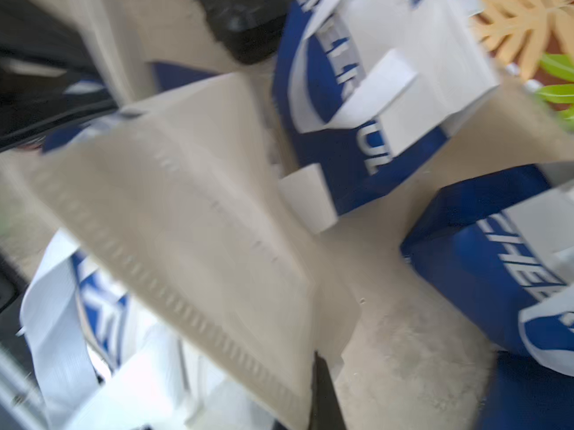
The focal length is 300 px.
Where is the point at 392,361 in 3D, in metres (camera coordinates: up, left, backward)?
(-0.179, -0.139, -0.387)

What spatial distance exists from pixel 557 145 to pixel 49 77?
668 mm

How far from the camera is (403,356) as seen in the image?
389 millimetres

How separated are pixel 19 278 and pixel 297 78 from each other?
0.391 meters

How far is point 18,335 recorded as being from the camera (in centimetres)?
36.0

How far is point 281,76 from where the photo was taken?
1.250 ft

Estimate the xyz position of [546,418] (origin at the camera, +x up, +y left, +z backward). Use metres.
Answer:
(-0.195, -0.267, -0.293)

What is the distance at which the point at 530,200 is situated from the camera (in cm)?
22.4

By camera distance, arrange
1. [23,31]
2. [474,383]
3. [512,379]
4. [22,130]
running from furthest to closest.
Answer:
[474,383], [512,379], [22,130], [23,31]

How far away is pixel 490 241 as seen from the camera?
27.2cm

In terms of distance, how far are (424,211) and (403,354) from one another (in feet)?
0.624

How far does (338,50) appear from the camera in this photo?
0.276m

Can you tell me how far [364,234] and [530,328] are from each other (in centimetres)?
20.5

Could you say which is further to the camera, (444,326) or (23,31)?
(444,326)

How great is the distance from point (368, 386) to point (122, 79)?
0.398 meters

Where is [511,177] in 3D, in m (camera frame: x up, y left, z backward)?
(0.035, -0.221, -0.279)

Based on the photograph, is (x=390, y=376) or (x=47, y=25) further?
(x=390, y=376)

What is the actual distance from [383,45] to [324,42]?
82 mm

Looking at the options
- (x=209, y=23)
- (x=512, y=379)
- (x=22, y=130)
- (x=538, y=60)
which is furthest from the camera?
(x=538, y=60)

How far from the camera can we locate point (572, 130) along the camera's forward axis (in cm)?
50.2

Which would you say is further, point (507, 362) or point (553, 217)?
point (507, 362)

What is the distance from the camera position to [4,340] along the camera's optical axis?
0.357 meters

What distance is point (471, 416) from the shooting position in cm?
38.2
